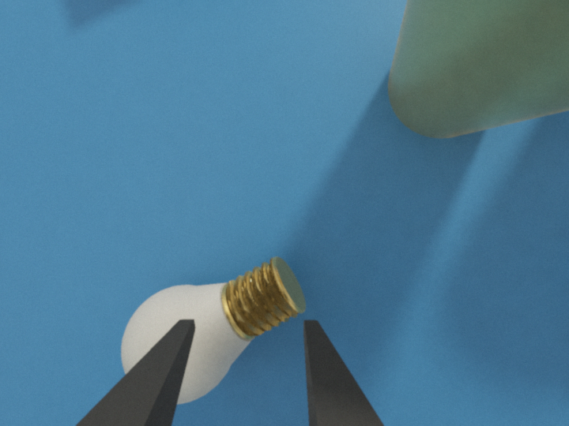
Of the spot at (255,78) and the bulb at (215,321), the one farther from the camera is the spot at (255,78).
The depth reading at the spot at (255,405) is 15.6 cm.
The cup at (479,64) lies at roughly 5.8 cm from the camera.
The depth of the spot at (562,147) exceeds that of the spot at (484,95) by 6.0 cm.
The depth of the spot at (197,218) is 15.4 cm.
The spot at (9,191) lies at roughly 17.1 cm from the camera.
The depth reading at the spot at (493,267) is 13.4 cm.
